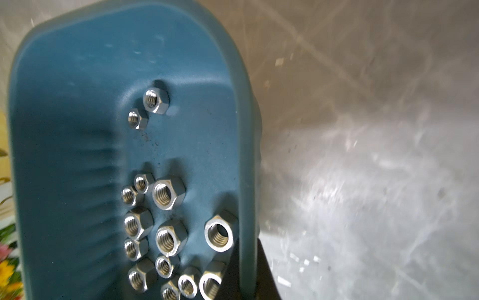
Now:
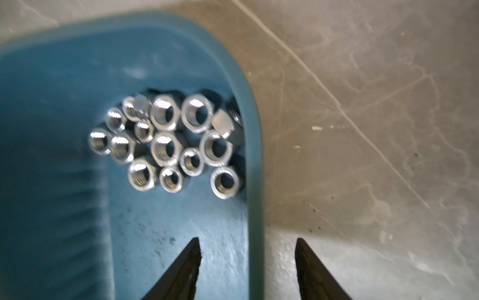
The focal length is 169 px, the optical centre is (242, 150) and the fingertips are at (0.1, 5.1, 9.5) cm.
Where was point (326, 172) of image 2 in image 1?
[293, 100]
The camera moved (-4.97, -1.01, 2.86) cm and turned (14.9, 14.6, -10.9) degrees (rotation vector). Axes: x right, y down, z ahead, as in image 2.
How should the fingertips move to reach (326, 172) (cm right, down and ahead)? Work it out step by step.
Same point in image 1: (293, 100)
Lens distortion: small
Corrected for the turn = (293, 100) rotated by (-14.9, -14.6, 10.9) degrees = (251, 152)
Disparity in x = 251 - 326 = -75 px
Pixels from centre = 251 - 242 = 9 px
Depth = (focal length * move right - pixels from centre * move ahead) / disparity = (169 * (-4.97) - 9 * 2.86) / (-75) = (-839.93 - 25.74) / (-75) = -865.67 / (-75) = 11.5 cm
Right of the camera = (x - centre x) * depth / focal length = (326 - 242) * 11.5 / 169 = 5.7 cm
Down from the camera = (y - centre y) * depth / focal length = (172 - 150) * 11.5 / 169 = 1.5 cm
From the fingertips = (right, down, depth) - fingertips = (5.7, 1.5, 11.5) - (0.1, 5.1, 9.5) = (5.6, -3.6, 2.0) cm
If I closed now, would that point be between the fingertips? no
